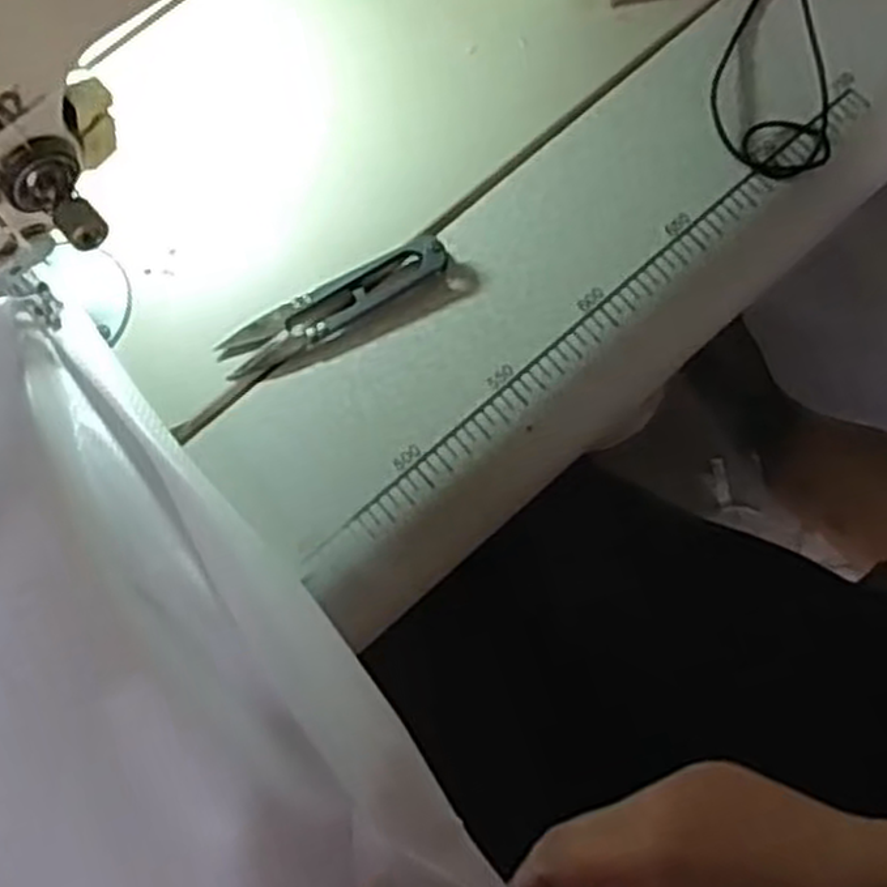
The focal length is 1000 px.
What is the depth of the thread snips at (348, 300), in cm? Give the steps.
Edges: (219, 360), (444, 245)
Actual span ≈ 10.6 cm
Span in pixels = √((444 - 219)² + (360 - 245)²) = 253 px
Distance from the camera = focal length · actual span / span in pixels = 1000 · 10.6 / 253 = 41.9 cm
